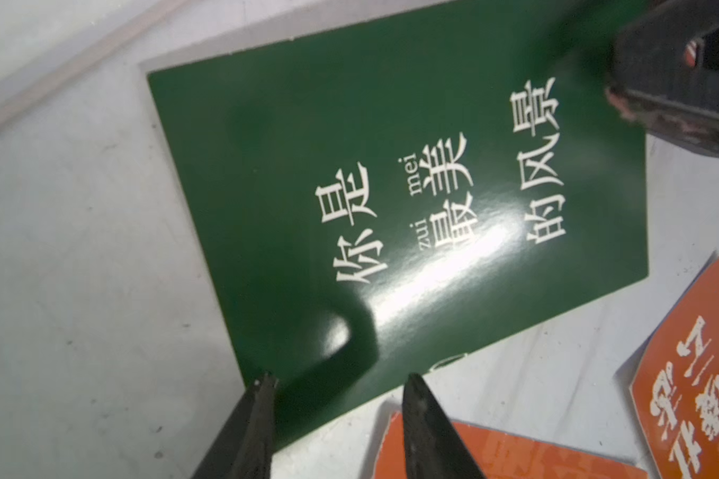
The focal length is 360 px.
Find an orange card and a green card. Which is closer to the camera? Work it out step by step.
Orange card: pixel (707, 423), depth ≈ 18.4 cm
Green card: pixel (410, 159), depth ≈ 10.4 cm
Comparison: 10.4 < 18.4
Answer: green card
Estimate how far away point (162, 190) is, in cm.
8.7
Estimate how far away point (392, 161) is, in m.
0.10
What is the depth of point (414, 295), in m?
0.11
